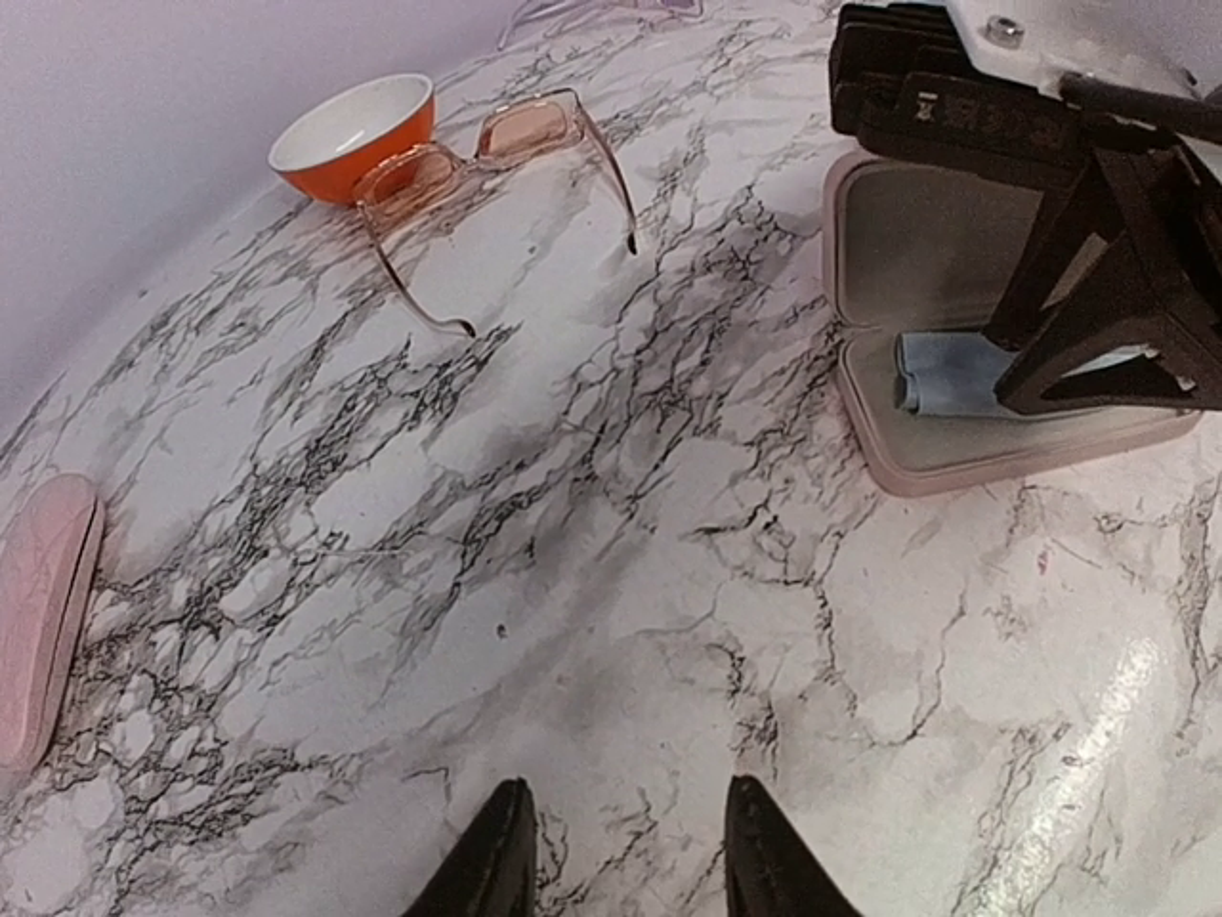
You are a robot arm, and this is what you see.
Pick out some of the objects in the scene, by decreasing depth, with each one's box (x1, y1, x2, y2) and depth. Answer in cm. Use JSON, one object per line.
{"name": "orange bowl", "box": [267, 75, 435, 204], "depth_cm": 37.6}
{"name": "pink glasses", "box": [355, 90, 638, 338], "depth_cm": 36.2}
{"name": "open glasses case", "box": [823, 151, 1201, 497], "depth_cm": 21.3}

